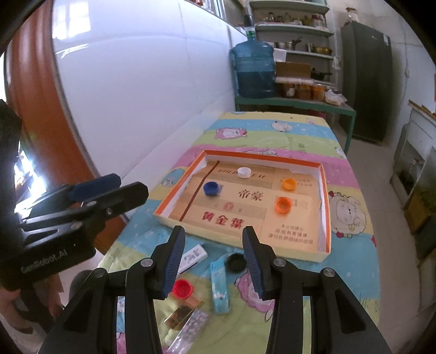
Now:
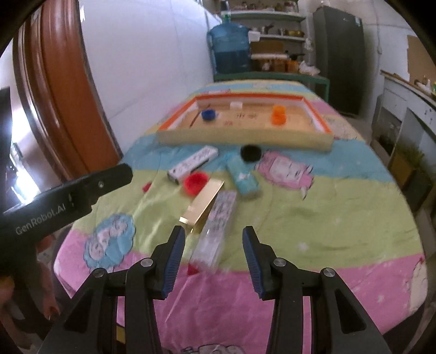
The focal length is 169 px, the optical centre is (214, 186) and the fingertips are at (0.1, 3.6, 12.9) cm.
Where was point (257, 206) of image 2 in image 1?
[224, 322]
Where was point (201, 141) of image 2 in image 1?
[195, 234]
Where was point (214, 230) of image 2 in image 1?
[184, 339]
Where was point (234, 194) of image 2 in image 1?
[205, 315]
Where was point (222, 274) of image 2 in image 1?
out of view
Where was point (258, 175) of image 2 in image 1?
[236, 291]
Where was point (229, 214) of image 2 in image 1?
[197, 331]
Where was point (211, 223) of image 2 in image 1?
[183, 333]
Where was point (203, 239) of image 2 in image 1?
[176, 342]
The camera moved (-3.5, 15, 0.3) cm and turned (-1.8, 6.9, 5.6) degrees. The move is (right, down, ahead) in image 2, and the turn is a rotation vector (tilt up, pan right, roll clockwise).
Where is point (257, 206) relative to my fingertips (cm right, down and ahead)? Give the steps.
In image 1: (224, 322)
Lens distortion: too large to triangulate
Depth: about 17.1 cm
Right of the camera: about 4.5 cm
Down from the camera: about 2.1 cm
From the fingertips = (right, down, depth) - fingertips = (4.5, 2.1, 17.1) - (0.1, 3.6, 12.9) = (4.4, -1.5, 4.2) cm
Between the fingers? no
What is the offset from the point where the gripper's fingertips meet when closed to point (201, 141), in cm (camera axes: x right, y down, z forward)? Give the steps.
In image 1: (195, 234)
Lens distortion: small
Without the rotation = (195, 234) rotated by (1.8, -6.9, -5.6) degrees = (179, 232)
Parallax in y = 232 - 141 = 91 px
Pixels from centre = 232 - 186 = 46 px
Depth = (focal length * move down - pixels from centre * move ahead) / parallax = (169 * 15 - 46 * 0.3) / 91 = (2535 - 13.8) / 91 = 2521.2 / 91 = 27.7 cm
Right of the camera: about -2.2 cm
Down from the camera: about -7.7 cm
From the fingertips = (right, down, depth) - fingertips = (-2.2, -7.7, 27.7) - (0.1, 3.6, 12.9) = (-2.3, -11.3, 14.8) cm
Between the fingers? no
